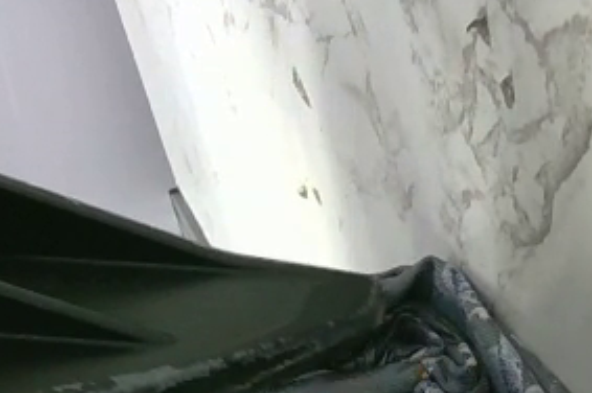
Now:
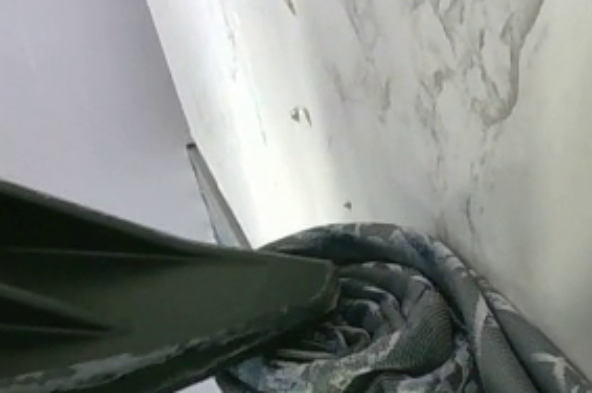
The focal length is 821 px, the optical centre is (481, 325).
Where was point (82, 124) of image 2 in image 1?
[65, 172]
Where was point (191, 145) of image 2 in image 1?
[174, 190]
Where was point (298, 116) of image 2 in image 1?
[306, 193]
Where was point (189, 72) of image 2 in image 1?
[179, 127]
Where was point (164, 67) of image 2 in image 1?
[147, 116]
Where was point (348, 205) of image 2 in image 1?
hidden
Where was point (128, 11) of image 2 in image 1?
[112, 62]
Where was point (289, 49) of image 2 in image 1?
[301, 134]
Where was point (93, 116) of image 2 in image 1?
[76, 164]
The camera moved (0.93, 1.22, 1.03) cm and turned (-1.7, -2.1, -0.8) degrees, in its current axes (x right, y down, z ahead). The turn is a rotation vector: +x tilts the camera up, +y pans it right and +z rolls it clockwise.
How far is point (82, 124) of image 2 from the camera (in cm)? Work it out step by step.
Match in image 1: (65, 172)
Lens distortion: small
Corrected for the turn = (65, 172) rotated by (1.7, 2.1, 0.8) degrees = (102, 144)
Parallax in x = 102 - 82 = 20 px
Pixels from centre = 102 - 481 = -379 px
Depth = (focal length * move right - pixels from centre * move ahead) / parallax = (821 * 0.93 - (-379) * 1.03) / 20 = (763.53 - (-390.37)) / 20 = 1153.9 / 20 = 57.7 cm
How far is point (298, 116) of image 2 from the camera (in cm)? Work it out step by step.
Match in image 1: (306, 193)
Lens distortion: small
Corrected for the turn = (306, 193) rotated by (1.7, 2.1, 0.8) degrees = (338, 167)
Parallax in y = 167 - 116 = 51 px
Pixels from centre = 167 - 325 = -158 px
Depth = (focal length * move down - pixels from centre * move ahead) / parallax = (821 * 1.22 - (-158) * 1.03) / 51 = (1001.62 - (-162.74)) / 51 = 1164.36 / 51 = 22.8 cm
